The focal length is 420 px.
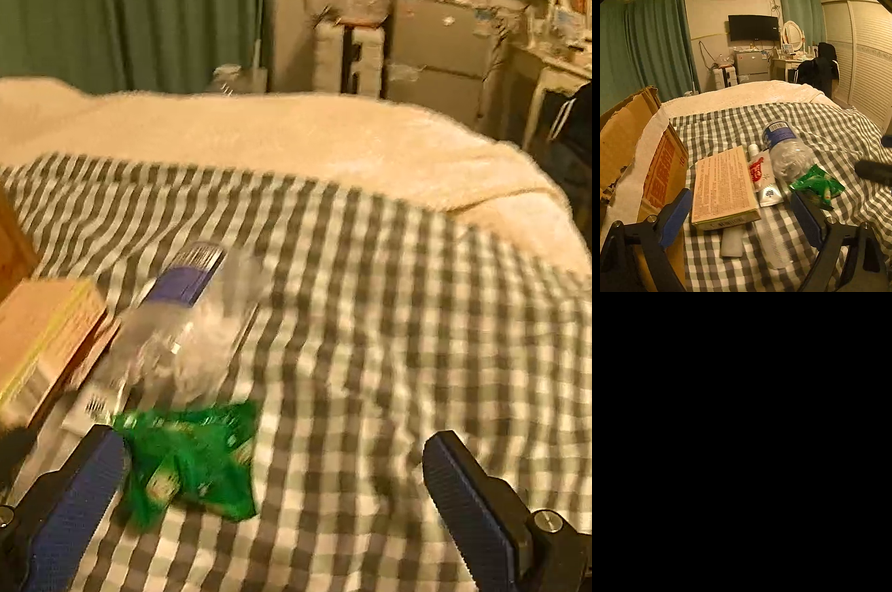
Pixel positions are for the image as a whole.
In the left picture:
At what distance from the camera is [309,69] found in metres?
1.86

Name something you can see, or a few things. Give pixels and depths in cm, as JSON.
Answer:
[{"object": "green packet", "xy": [194, 460], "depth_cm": 17.1}]

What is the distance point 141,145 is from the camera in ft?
1.41

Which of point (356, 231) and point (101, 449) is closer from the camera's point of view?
point (101, 449)

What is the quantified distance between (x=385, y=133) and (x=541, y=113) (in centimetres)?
142.7

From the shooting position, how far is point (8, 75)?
3.870 ft

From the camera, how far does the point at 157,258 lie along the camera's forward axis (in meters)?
0.29

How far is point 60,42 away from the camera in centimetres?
147.1

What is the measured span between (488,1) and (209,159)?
1.90 m

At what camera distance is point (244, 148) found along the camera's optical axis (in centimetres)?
42.0

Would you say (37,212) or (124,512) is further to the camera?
(37,212)

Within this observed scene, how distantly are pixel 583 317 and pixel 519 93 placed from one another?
179.3cm

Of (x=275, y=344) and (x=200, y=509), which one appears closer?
(x=200, y=509)

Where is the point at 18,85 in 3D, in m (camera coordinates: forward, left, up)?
(0.498, 0.436, 0.345)

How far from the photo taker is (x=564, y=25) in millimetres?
1308

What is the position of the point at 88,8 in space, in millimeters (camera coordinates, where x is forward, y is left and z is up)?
(1579, 1033, 1505)

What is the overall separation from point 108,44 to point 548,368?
2413 millimetres

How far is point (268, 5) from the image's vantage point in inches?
65.50
